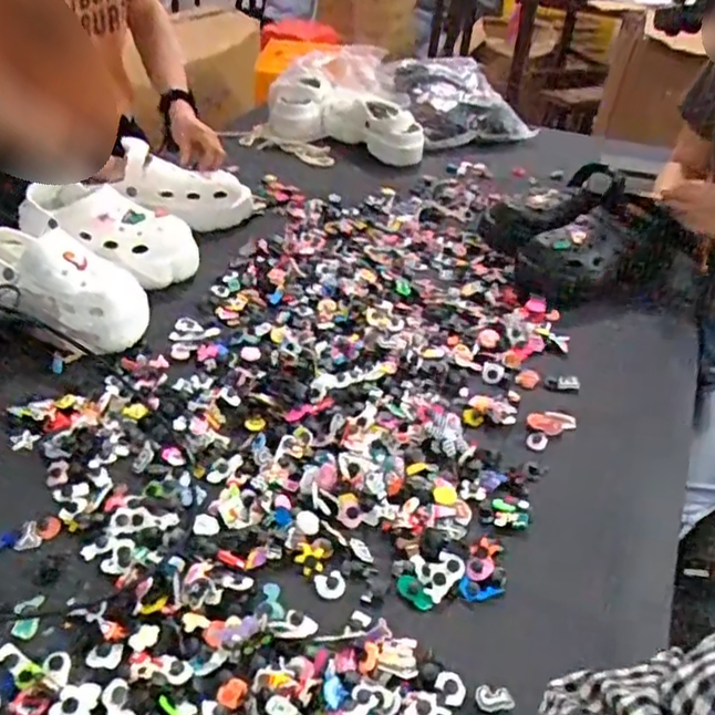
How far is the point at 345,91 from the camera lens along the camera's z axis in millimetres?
1434

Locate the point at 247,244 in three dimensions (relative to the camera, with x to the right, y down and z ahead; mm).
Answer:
(-163, -168, 1032)

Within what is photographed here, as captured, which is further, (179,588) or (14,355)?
(14,355)

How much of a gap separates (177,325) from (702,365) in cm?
78.6

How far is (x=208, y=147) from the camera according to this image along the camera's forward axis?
108.7cm

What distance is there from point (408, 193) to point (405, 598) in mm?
796

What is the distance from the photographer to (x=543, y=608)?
59.1cm

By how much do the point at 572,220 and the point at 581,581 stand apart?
57.8 centimetres

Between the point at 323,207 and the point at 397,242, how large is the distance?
5.99 inches

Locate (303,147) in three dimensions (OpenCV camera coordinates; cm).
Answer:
(-10.4, -40.6, 134.6)

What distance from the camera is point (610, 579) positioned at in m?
0.615

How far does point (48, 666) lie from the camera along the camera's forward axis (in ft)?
1.725

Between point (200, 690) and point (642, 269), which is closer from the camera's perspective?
point (200, 690)

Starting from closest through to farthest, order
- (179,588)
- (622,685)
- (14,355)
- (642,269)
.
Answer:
(622,685)
(179,588)
(14,355)
(642,269)

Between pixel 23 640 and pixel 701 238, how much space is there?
3.275 feet

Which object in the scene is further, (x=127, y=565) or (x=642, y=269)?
(x=642, y=269)

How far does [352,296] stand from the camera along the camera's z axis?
93.8 centimetres

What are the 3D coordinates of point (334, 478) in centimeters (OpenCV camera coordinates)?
(-2.2, 11.6, 66.7)

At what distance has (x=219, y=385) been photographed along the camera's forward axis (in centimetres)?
79.0

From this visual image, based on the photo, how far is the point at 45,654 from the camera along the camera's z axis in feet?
1.748

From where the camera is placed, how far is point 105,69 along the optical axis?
41.57 inches

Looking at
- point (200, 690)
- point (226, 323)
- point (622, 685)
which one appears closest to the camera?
point (622, 685)

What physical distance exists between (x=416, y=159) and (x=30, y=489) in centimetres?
92.7
